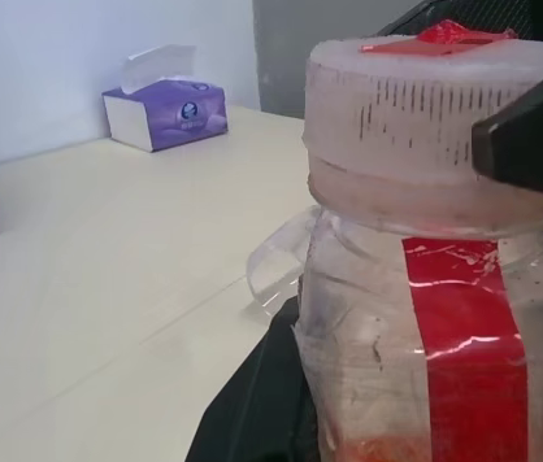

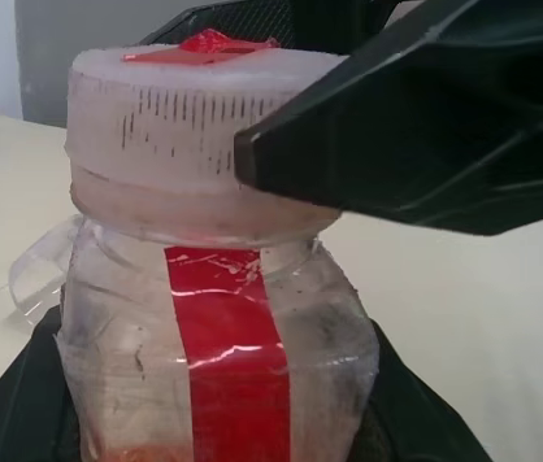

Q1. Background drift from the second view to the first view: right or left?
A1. right

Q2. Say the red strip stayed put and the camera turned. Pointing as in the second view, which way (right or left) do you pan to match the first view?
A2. left

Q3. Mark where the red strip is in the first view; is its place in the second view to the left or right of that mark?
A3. left

